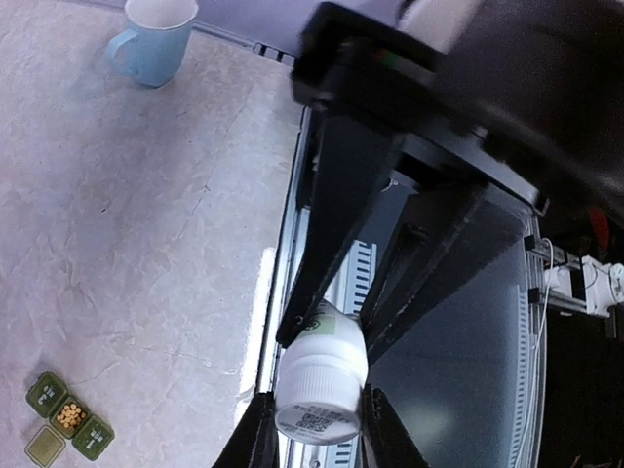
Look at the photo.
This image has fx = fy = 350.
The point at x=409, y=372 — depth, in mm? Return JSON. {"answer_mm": 415}
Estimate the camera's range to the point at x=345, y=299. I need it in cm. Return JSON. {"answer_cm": 40.8}
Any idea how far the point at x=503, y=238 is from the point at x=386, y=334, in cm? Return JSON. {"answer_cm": 4.6}
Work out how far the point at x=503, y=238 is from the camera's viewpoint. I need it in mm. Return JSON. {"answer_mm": 87}
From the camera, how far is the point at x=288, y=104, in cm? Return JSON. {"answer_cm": 46.4}
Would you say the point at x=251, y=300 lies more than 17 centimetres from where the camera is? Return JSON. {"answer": true}
